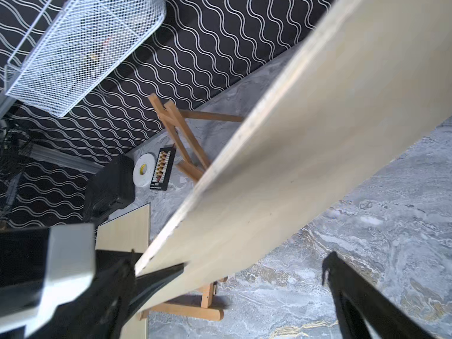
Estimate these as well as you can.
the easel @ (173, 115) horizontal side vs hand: left
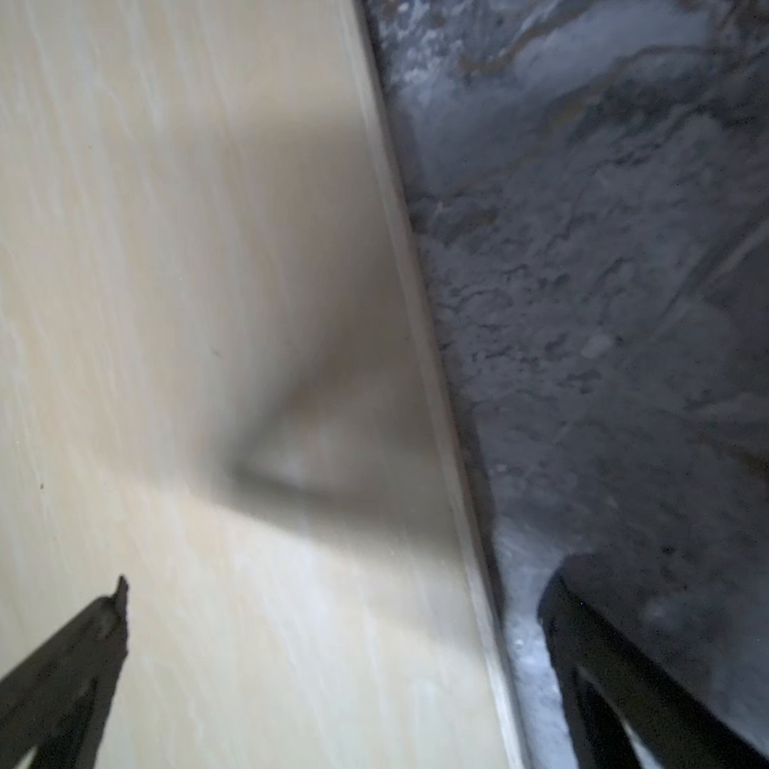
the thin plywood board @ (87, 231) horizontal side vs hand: left
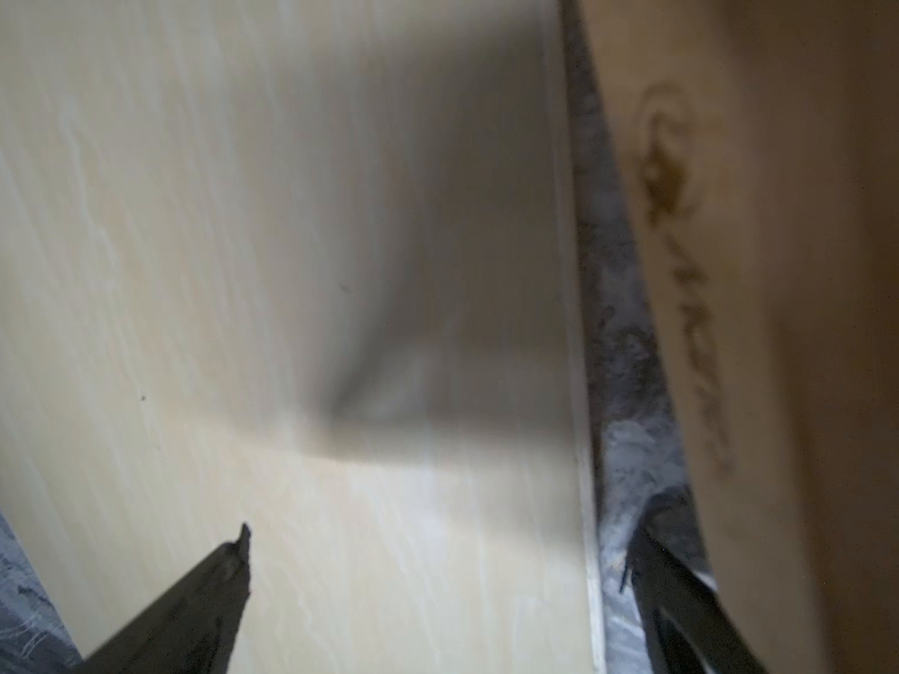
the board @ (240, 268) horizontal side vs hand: left
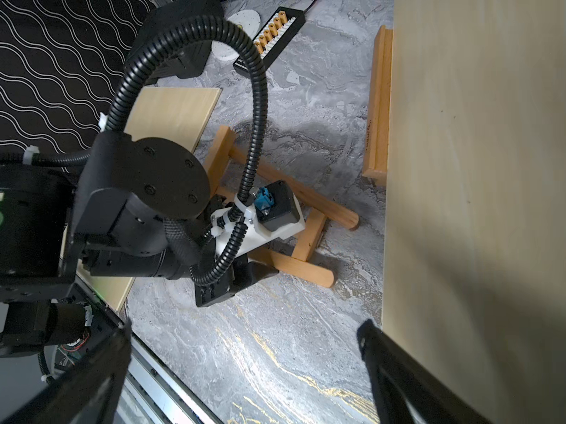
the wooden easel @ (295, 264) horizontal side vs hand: right
